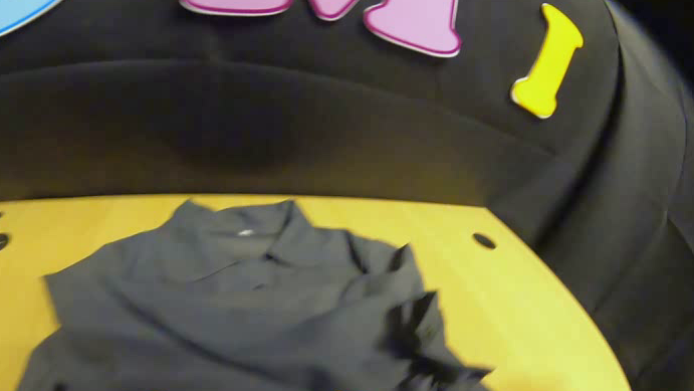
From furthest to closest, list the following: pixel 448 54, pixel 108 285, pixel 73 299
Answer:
pixel 448 54 > pixel 108 285 > pixel 73 299

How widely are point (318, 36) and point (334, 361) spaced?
37.7 centimetres

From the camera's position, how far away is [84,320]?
200 mm

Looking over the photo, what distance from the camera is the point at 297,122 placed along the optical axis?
1.383 ft

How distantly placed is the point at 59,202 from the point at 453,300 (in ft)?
2.04

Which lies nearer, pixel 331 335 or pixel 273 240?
pixel 331 335

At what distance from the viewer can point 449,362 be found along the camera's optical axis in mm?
215

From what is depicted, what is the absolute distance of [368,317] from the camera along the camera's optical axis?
0.968 feet

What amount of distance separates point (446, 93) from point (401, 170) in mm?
169

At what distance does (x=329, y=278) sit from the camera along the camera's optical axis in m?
0.37

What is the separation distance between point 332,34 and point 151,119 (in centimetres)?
25.2

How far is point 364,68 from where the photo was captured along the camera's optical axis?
1.286ft

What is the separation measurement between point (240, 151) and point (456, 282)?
1.227 ft

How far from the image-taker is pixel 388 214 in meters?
0.56

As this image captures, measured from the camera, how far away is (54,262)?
0.851 feet

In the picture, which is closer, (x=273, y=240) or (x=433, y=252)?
(x=273, y=240)

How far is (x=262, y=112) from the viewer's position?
393 millimetres

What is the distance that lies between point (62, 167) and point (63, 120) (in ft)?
0.32

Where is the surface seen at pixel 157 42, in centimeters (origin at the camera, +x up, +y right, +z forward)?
(20.9, -18.6, 27.9)

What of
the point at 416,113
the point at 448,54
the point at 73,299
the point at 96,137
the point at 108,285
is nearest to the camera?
the point at 73,299

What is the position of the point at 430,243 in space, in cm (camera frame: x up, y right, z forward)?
(-8.2, 14.0, 51.5)

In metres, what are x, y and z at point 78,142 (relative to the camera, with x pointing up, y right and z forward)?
(0.105, -0.340, 0.316)

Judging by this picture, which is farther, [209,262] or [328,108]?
[328,108]
